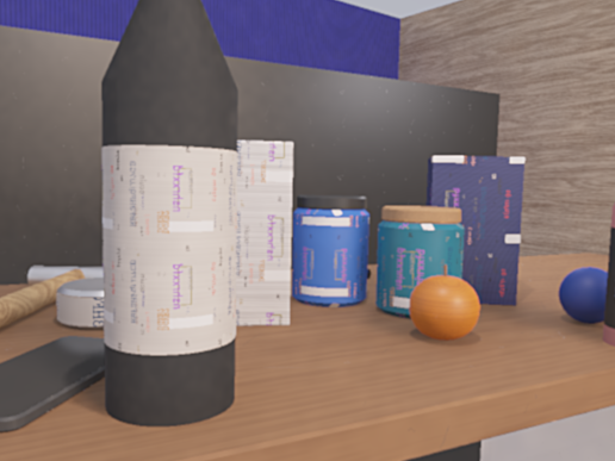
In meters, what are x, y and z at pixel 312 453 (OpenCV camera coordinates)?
(0.003, 0.119, 0.293)

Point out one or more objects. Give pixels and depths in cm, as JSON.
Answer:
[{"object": "box", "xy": [484, 218], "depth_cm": 62.7}, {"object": "jar", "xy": [415, 251], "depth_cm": 54.4}, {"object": "ball", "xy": [584, 294], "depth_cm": 53.1}]

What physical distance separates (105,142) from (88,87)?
2.506ft

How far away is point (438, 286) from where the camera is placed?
46.5 centimetres

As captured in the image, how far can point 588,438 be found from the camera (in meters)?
2.41

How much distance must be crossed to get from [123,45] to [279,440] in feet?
0.73

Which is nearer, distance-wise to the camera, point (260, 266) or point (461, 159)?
point (260, 266)

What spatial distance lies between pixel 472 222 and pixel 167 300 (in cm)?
43.0

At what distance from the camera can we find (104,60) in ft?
3.24

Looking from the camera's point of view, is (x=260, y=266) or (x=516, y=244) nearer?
(x=260, y=266)

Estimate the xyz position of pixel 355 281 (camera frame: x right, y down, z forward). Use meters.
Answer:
(0.053, 0.056, 0.603)

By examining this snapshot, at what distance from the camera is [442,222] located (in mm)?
546

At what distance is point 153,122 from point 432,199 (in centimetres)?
41.4

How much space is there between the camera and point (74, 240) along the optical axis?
989 millimetres

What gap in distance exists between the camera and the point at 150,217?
287 mm

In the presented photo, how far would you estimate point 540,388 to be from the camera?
374 mm

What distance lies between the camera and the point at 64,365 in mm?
369
